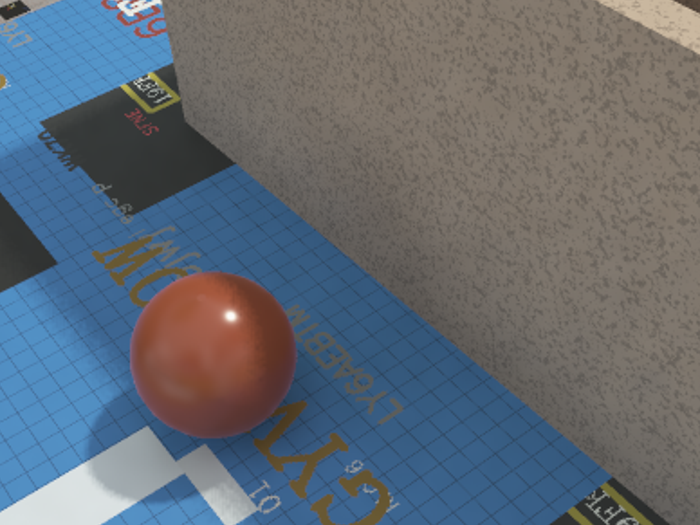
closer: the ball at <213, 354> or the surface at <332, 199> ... the ball at <213, 354>
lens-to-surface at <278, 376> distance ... 15 inches
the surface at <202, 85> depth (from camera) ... 19 inches
